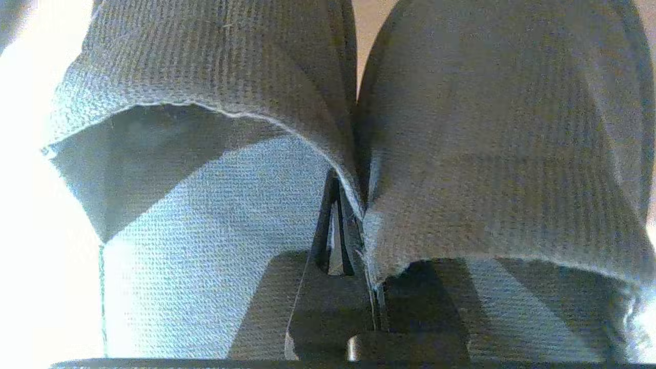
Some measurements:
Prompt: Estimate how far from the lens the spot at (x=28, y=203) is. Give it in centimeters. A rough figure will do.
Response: 29 cm.

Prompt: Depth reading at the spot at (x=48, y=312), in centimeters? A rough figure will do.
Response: 29 cm.

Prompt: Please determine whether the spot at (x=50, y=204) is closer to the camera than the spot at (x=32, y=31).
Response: No.

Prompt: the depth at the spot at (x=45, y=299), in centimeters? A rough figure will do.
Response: 29 cm.

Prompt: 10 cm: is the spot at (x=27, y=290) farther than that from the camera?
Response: Yes.

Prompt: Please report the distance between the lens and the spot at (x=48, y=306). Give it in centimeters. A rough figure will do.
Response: 29 cm.

